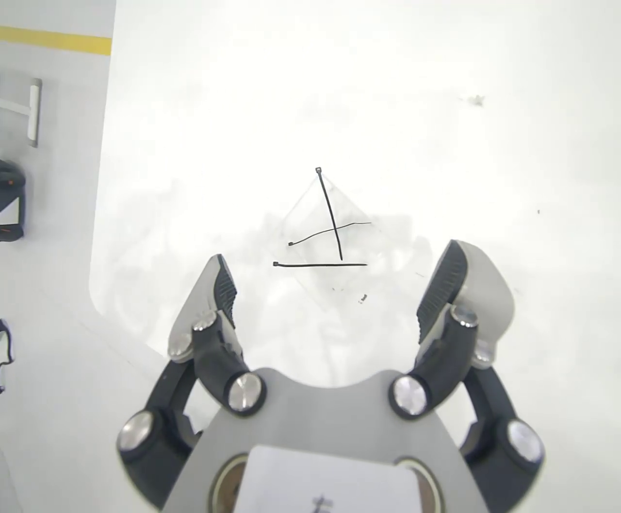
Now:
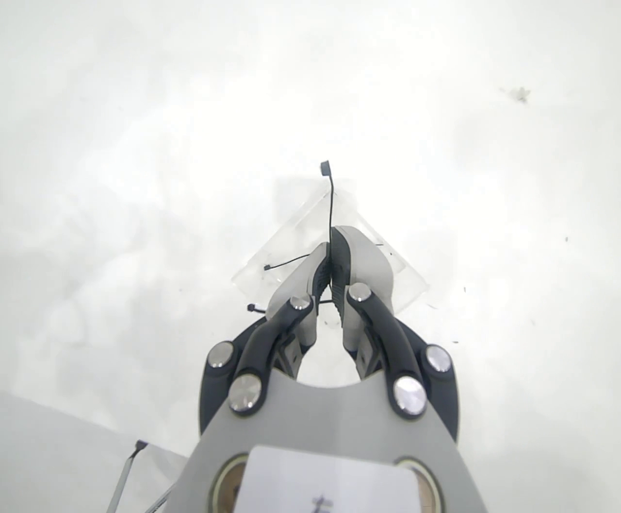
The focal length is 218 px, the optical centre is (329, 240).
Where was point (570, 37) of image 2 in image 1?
[519, 51]
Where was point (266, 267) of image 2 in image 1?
[289, 243]
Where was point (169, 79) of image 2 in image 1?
[238, 124]
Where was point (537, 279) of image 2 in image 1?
[517, 251]
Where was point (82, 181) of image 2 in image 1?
[185, 190]
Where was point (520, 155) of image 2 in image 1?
[485, 146]
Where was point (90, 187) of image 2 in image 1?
[189, 194]
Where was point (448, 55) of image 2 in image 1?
[418, 82]
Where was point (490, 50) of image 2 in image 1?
[450, 73]
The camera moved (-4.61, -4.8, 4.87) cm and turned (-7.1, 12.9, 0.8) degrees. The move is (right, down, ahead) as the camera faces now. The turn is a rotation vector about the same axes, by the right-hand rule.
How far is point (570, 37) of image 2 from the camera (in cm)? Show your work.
Match in image 1: (519, 51)
Lens distortion: too large to triangulate
Depth by eye ≈ 14.2 cm
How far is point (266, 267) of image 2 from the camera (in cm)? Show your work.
Match in image 1: (289, 243)
Lens distortion: small
With the camera's turn undone = (289, 243) rotated by (7.1, -12.9, -0.8) degrees = (234, 216)
Shift in y = 216 - 267 = -51 px
Pixels from centre = 216 - 240 = -24 px
Depth = (focal length * move down - pixels from centre * move ahead) / shift = (218 * (-4.8) - (-24) * 4.87) / (-51) = (-1046.4 - (-116.88)) / (-51) = -929.52 / (-51) = 18.2 cm
